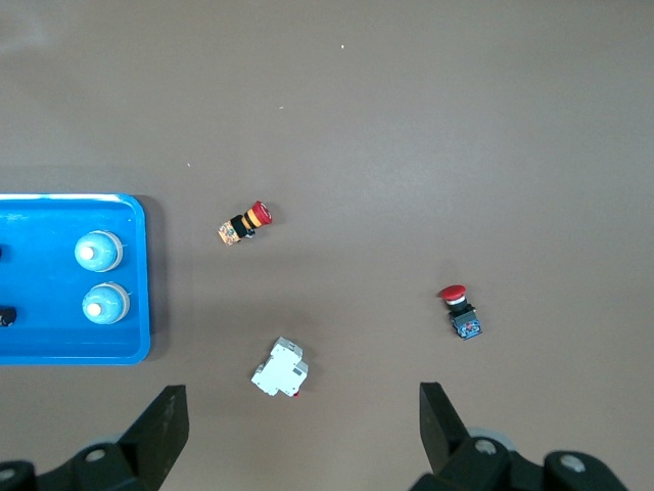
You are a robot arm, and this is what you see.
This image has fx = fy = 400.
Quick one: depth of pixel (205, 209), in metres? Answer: 0.615
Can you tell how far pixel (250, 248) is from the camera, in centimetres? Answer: 62.0
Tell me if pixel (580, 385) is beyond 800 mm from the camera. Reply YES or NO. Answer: NO
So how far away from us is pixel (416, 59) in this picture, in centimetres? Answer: 59.1
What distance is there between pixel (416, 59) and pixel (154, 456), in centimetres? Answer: 61.2
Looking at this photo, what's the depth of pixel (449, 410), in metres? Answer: 0.126
